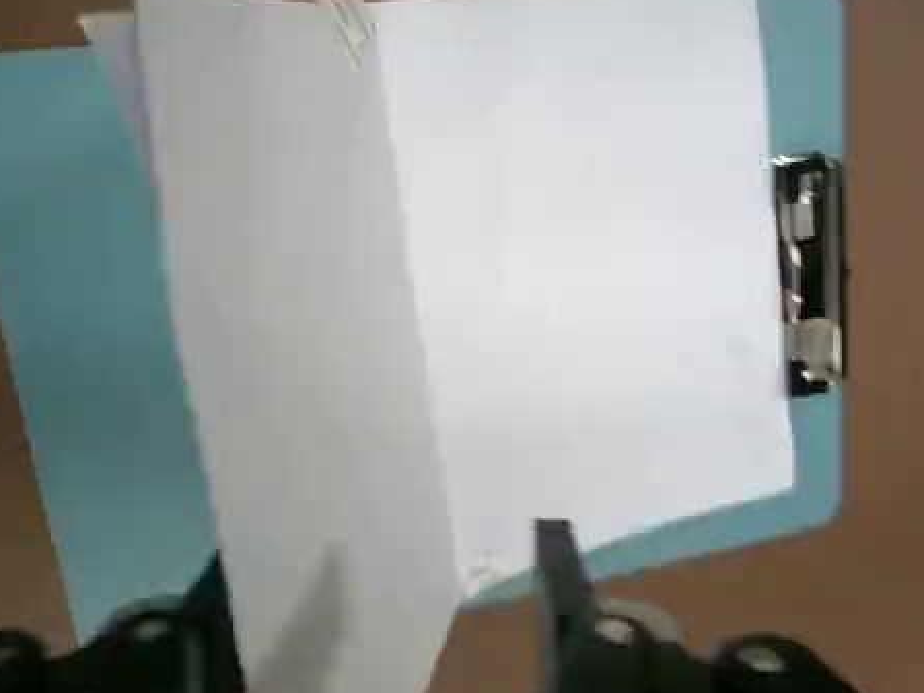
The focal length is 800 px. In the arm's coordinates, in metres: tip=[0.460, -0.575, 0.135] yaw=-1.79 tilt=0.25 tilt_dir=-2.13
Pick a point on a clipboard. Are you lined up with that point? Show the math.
Clipboard: pixel (75, 330)
Going straight down, the gripper lands at: (366, 431)
Offset right in the picture ≈ -0.088 m
Offset up in the picture ≈ 0.017 m
Picture right, in the arm's axes = (cos(yaw), sin(yaw)) = (cos(-1.79), sin(-1.79)) = (-0.217, -0.976)
Picture up, in the arm's axes = (-sin(yaw), cos(yaw)) = (0.976, -0.217)
Move = offset right × picture right + offset up × picture up = -0.088 × (-0.217, -0.976) + 0.017 × (0.976, -0.217) = (0.036, 0.082) m
New position = tip + move = (0.460, -0.575) + (0.036, 0.082) = (0.496, -0.493) m
Distance to move = √(0.036² + 0.082²) = 0.090 m
Lined up (within 0.02 m)? 0.090 ≥ 0.02, so no
